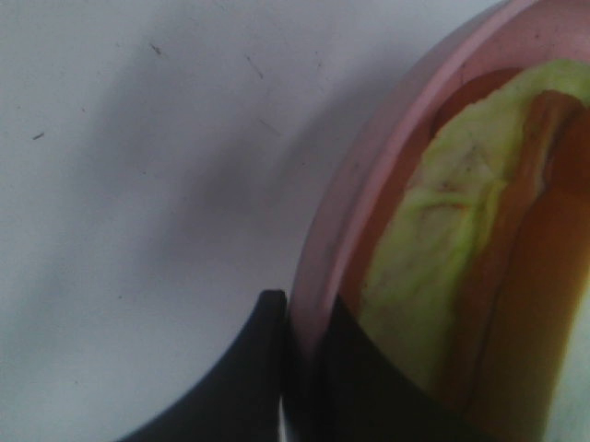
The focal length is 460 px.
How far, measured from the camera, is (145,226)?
189 millimetres

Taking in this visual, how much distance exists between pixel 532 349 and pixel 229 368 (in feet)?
0.223

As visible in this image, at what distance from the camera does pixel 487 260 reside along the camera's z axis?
11.2 cm

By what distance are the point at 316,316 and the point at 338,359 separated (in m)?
0.016

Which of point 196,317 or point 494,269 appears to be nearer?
point 494,269

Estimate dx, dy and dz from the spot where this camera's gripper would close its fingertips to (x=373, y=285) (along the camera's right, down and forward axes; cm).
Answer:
(2.0, -1.1, -0.5)

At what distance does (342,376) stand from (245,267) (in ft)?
0.456

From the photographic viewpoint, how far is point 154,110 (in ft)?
0.607

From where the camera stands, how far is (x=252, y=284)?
0.215 meters

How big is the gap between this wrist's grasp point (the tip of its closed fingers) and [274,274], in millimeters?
100

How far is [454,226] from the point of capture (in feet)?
0.377

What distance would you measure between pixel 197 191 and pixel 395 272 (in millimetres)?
108

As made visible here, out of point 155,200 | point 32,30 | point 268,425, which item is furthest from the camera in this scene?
point 155,200

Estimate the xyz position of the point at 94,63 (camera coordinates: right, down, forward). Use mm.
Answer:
(-75, -52, 173)

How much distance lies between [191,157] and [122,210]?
0.035 metres

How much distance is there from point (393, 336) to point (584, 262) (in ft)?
0.151

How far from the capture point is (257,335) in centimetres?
9.1

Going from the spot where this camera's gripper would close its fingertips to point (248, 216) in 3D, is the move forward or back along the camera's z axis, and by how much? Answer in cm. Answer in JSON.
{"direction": "forward", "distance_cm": 9.0}

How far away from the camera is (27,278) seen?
17.2 centimetres

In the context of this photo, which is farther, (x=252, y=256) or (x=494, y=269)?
(x=252, y=256)

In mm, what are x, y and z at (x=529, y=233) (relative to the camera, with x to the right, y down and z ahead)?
(54, 7, 107)

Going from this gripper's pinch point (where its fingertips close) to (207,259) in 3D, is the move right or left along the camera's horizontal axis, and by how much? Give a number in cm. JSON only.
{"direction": "left", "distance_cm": 3.9}

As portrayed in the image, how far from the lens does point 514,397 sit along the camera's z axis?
0.104 m

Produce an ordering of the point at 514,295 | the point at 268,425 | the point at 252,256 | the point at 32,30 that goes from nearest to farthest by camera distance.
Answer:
the point at 268,425 → the point at 514,295 → the point at 32,30 → the point at 252,256

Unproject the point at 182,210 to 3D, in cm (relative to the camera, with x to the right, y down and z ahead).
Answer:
(-4.8, 0.3, 19.6)

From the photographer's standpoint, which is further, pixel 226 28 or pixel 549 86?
pixel 226 28

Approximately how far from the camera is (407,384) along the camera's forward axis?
75 mm
